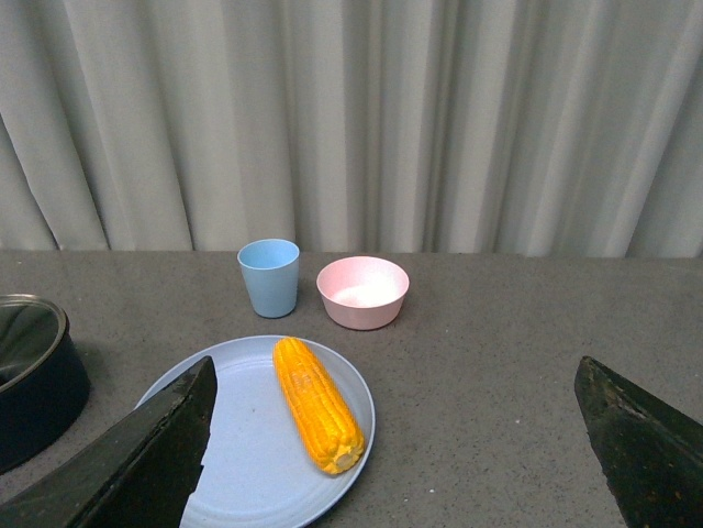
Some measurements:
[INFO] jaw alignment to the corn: left: 40 mm, down: 226 mm
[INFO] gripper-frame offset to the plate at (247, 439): left: 106 mm, down: 272 mm, forward: 197 mm
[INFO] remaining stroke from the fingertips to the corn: 201 mm
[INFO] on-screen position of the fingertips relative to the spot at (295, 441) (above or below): above
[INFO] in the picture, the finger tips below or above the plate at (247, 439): above
